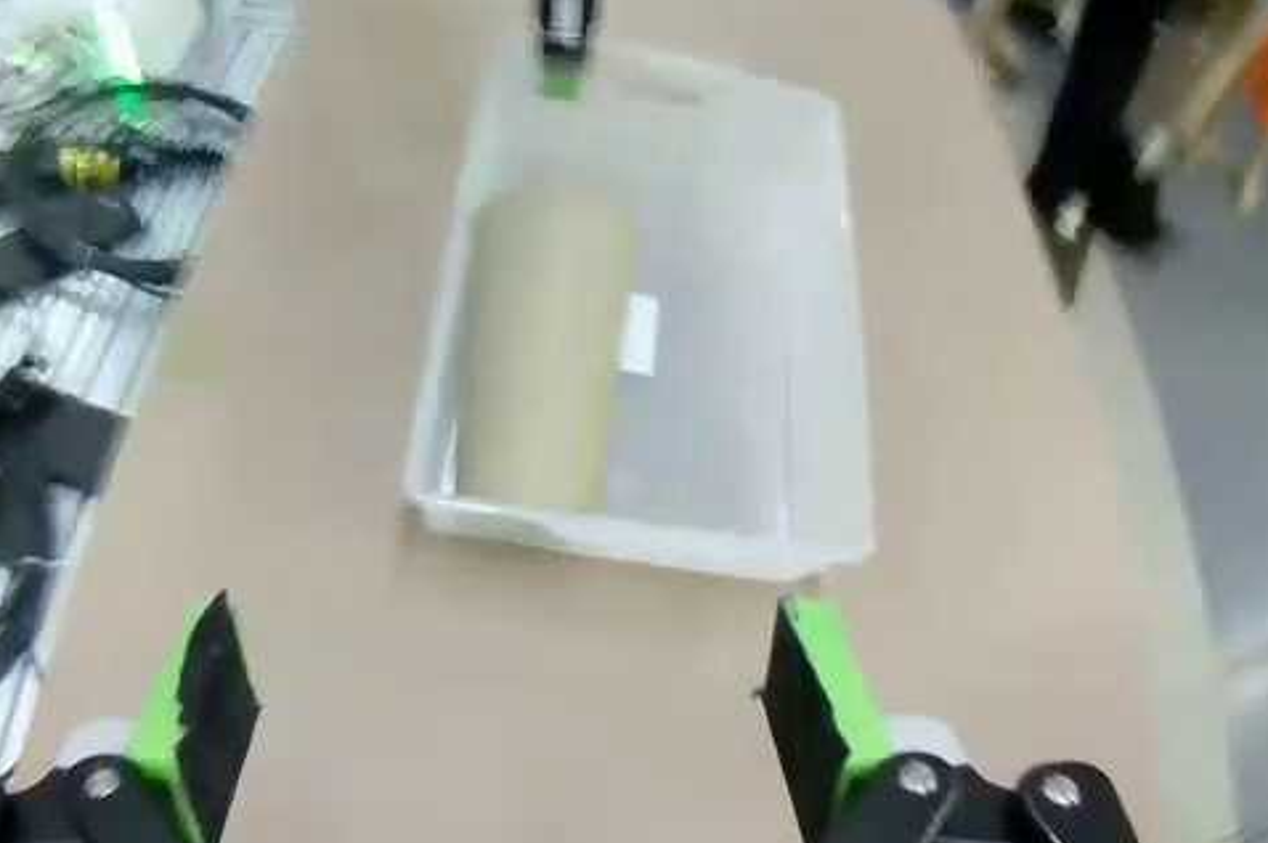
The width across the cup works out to 7 cm.
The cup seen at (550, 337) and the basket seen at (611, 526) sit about 9 cm from each other.
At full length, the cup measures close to 15 cm.
